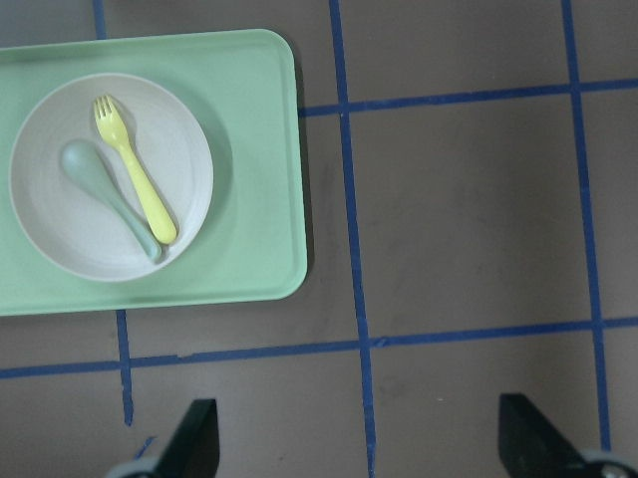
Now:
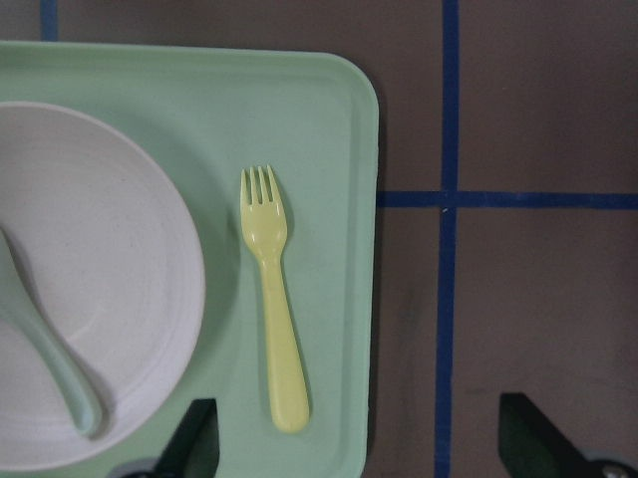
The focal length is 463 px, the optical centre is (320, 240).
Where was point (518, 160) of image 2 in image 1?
[384, 82]
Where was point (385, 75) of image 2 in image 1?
[298, 39]
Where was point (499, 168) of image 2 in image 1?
[372, 88]
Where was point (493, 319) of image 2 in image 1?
[378, 178]
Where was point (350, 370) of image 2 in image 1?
[294, 216]
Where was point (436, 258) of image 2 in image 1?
[339, 145]
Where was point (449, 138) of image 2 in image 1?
[340, 73]
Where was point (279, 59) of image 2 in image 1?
[235, 36]
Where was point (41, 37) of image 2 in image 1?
[97, 39]
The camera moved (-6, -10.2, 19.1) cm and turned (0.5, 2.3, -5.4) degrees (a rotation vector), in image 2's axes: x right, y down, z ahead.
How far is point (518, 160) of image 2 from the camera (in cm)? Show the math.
In image 1: (384, 82)
Lens distortion: small
Corrected for the turn = (384, 82) rotated by (-0.5, -2.3, 5.4) degrees = (379, 93)
Disparity in x = 379 - 518 = -139 px
Pixels from centre = 379 - 320 = 59 px
Depth = (focal length · move right - pixels from centre · move ahead) / disparity = (463 · (-6) - 59 · 19.1) / (-139) = (-2778 - 1126.9) / (-139) = -3904.9 / (-139) = 28.1 cm
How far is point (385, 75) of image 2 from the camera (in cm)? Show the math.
In image 1: (298, 39)
Lens distortion: small
Corrected for the turn = (298, 39) rotated by (-0.5, -2.3, 5.4) degrees = (298, 41)
Disparity in x = 298 - 385 = -87 px
Pixels from centre = 298 - 320 = -22 px
Depth = (focal length · move right - pixels from centre · move ahead) / disparity = (463 · (-6) - (-22) · 19.1) / (-87) = (-2778 - (-420.2)) / (-87) = -2357.8 / (-87) = 27.1 cm
